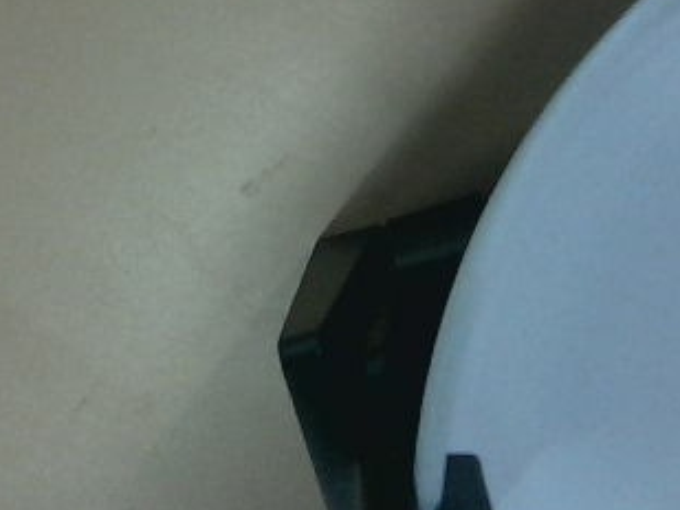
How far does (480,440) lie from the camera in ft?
0.606

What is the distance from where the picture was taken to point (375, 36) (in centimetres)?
23.1

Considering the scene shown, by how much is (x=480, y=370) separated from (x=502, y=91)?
78 mm

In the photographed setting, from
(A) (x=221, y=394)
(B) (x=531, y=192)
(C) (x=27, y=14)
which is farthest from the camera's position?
(A) (x=221, y=394)

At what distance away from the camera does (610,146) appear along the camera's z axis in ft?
0.583

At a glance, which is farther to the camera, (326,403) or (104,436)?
(104,436)

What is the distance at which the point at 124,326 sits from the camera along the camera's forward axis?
252 millimetres

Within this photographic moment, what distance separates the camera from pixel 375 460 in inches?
6.34

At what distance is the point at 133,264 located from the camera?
24.8 cm

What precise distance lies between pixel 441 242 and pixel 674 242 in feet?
0.165

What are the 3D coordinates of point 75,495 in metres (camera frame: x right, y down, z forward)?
(-0.066, 0.060, 0.263)

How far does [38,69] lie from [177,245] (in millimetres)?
53

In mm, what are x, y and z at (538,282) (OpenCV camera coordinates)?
(35, 5, 182)

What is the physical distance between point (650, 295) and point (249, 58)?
0.104 metres

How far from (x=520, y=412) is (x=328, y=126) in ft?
0.273

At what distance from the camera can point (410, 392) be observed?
0.186 metres

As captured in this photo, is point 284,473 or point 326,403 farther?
point 284,473

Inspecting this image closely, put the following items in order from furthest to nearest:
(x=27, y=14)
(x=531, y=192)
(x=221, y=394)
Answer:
1. (x=221, y=394)
2. (x=27, y=14)
3. (x=531, y=192)

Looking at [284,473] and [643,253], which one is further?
[284,473]

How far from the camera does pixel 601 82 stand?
0.165m

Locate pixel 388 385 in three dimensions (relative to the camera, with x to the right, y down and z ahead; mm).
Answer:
(9, 23, 184)

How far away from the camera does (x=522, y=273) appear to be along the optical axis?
0.592 feet

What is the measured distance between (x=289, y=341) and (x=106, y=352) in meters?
0.085
